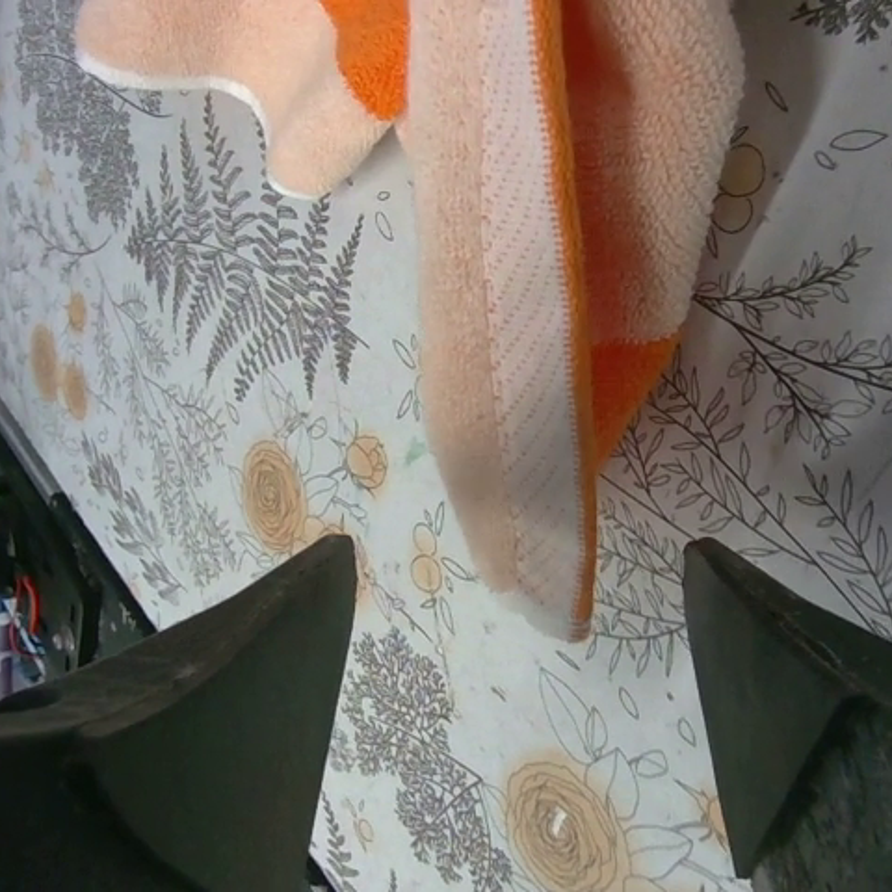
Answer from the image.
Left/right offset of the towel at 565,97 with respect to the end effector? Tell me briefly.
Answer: For the towel at 565,97: 0.7 cm to the right.
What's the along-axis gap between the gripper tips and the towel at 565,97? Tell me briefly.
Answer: The towel at 565,97 is 3.2 cm ahead.
